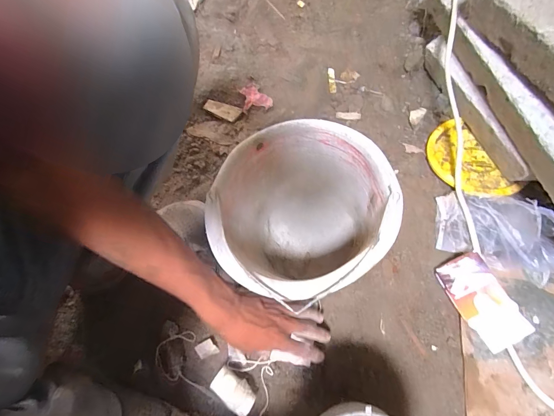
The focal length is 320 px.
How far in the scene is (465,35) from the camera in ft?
1.762

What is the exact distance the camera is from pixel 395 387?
1.456 feet

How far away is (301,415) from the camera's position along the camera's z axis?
1.486 ft

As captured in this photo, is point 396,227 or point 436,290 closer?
point 396,227

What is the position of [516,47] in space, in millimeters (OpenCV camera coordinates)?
(355, -237, 443)

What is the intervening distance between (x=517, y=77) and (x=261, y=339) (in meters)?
0.546

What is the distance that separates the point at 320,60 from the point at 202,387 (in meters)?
0.704

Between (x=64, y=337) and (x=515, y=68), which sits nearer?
(x=515, y=68)

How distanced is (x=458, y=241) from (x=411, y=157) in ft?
0.639

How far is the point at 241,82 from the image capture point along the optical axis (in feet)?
2.503

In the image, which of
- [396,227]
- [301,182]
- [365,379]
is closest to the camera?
[396,227]

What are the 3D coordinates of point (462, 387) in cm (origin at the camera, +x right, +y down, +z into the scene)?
(26.3, 25.3, 43.0)

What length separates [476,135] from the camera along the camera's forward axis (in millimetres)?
610

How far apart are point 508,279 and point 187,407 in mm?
532

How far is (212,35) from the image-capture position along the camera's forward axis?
86.7 centimetres

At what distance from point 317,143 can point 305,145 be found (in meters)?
0.019

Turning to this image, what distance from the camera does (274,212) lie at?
1.855 ft

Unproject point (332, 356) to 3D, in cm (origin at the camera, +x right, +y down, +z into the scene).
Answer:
(8.5, 22.5, 47.6)

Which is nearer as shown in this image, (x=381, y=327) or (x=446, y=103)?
(x=381, y=327)

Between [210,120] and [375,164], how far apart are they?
0.429m

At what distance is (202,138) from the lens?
0.695m

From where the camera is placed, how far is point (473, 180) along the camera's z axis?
56.9cm

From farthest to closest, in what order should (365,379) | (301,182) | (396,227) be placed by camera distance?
(301,182) → (365,379) → (396,227)
